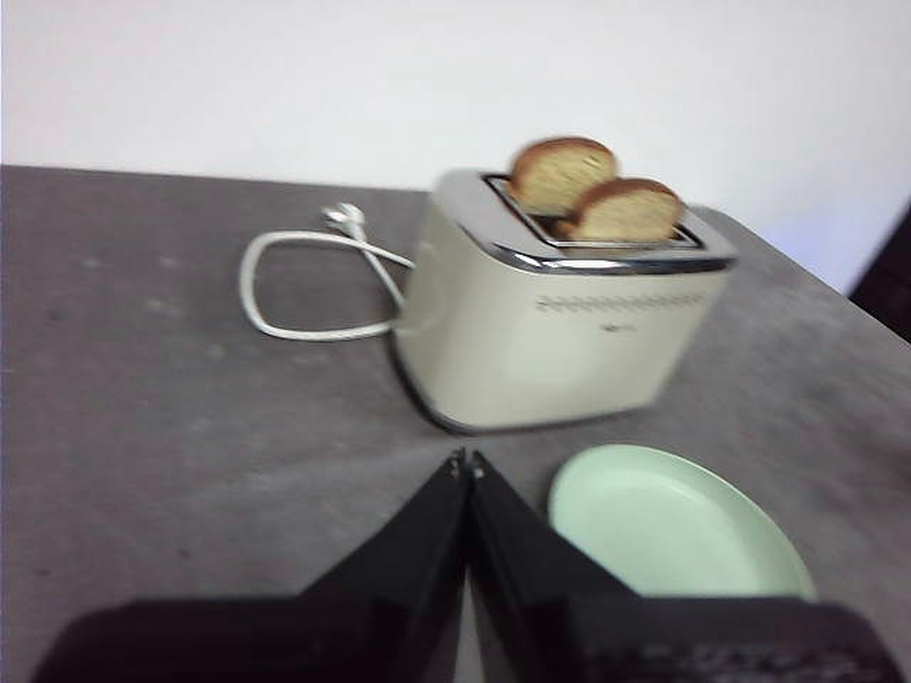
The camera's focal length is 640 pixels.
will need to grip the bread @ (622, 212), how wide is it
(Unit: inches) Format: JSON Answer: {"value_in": 1.9}
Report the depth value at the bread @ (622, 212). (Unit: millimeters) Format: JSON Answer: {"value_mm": 468}
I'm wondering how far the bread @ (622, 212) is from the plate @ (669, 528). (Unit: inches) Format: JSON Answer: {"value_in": 9.8}
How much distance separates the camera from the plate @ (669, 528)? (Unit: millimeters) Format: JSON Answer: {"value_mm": 508}
